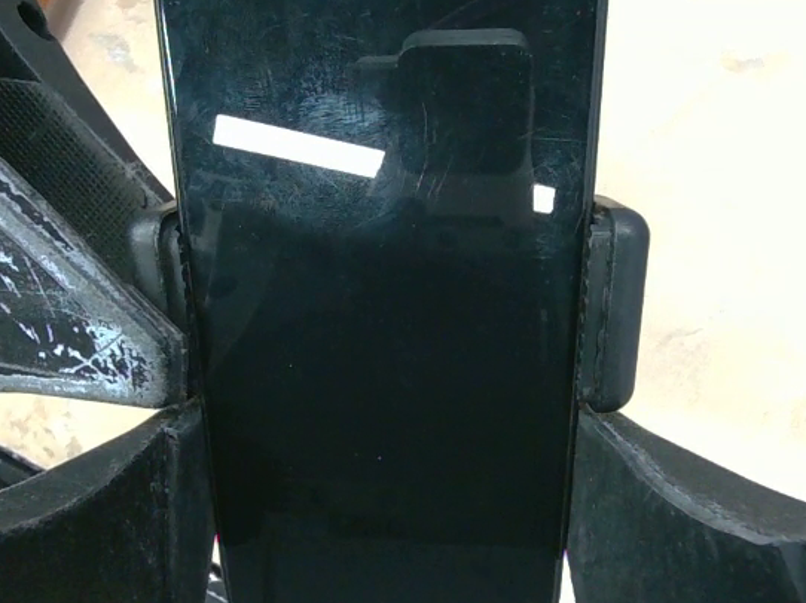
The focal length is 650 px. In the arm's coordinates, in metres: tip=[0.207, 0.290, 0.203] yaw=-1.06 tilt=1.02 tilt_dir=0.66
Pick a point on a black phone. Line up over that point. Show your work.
Black phone: pixel (384, 82)
Where the gripper would land: (391, 392)
Gap right in the picture ≈ 0.013 m
Gap up in the picture ≈ 0.049 m
Picture right, in the arm's axes = (cos(yaw), sin(yaw)) = (cos(-1.06), sin(-1.06)) = (0.489, -0.872)
Picture up, in the arm's axes = (-sin(yaw), cos(yaw)) = (0.872, 0.489)
Move = gap right * picture right + gap up * picture up = 0.013 * (0.489, -0.872) + 0.049 * (0.872, 0.489) = (0.049, 0.013) m
New position = tip + move = (0.207, 0.290) + (0.049, 0.013) = (0.256, 0.303) m
Distance to move = sqrt(0.049^2 + 0.013^2) = 0.051 m
Already lined up (within 0.02 m)? 0.051 >= 0.02, so no
